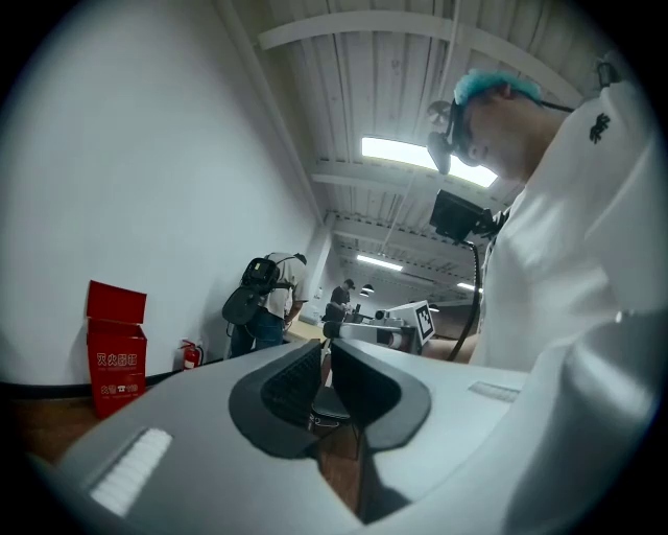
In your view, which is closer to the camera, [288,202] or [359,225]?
[288,202]

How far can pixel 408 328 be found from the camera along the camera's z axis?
0.677ft

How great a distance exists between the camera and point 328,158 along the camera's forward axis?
1514mm

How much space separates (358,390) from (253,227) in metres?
1.337

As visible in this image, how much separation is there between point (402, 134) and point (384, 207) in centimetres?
104.5

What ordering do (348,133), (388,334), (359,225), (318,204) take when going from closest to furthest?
1. (388,334)
2. (348,133)
3. (318,204)
4. (359,225)

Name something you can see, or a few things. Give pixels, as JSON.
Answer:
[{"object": "box", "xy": [116, 350]}]

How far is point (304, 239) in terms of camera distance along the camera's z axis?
83.43 inches

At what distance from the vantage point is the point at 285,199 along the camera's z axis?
1471 mm

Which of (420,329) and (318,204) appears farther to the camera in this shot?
(318,204)

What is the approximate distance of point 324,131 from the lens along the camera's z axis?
1192 millimetres

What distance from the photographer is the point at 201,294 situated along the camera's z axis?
2.780 feet

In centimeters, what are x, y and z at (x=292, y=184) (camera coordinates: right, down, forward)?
(-43.7, -85.2, 150.3)

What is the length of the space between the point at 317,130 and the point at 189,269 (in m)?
1.537

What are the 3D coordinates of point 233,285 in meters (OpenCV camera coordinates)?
(-0.797, 0.154, 1.109)

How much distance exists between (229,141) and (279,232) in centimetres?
92.9

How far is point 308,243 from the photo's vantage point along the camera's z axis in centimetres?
230.9

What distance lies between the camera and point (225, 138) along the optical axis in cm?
67.7
